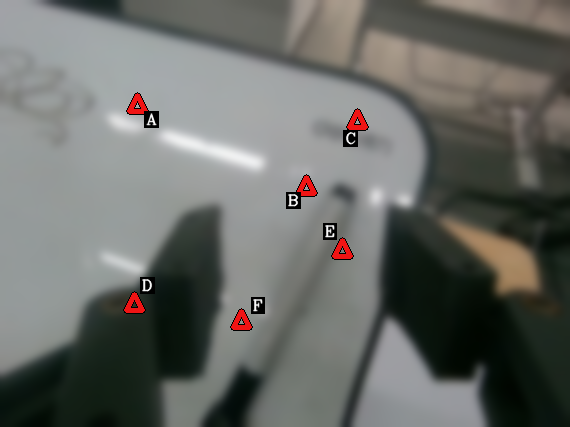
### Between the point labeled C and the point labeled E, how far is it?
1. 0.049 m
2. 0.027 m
1. 0.049 m

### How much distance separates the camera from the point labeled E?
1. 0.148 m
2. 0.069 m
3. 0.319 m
1. 0.148 m

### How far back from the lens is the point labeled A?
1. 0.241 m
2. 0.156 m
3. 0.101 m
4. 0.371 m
2. 0.156 m

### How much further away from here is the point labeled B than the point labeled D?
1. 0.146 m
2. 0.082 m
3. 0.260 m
2. 0.082 m

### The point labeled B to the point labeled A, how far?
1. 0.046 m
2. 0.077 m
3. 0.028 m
2. 0.077 m

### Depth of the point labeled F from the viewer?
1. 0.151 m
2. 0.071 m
1. 0.151 m

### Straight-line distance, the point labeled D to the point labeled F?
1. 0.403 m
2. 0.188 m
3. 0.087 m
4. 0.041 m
3. 0.087 m

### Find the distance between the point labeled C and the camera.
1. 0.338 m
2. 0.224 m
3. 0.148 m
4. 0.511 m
3. 0.148 m

